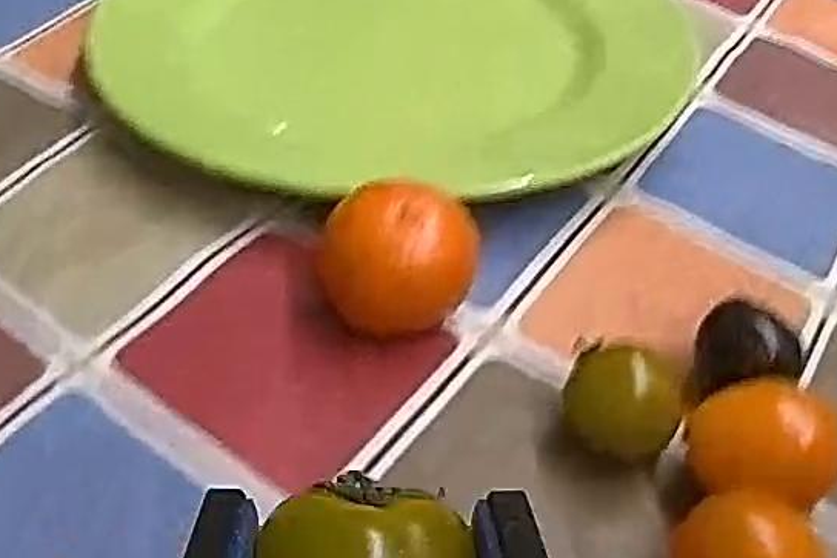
the orange located at <394, 263> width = 4.0cm.
distance from the round lime-green plate located at <317, 48> to the orange located at <394, 263> = 14.7cm.
the round lime-green plate depth (from camera) = 34.8cm.
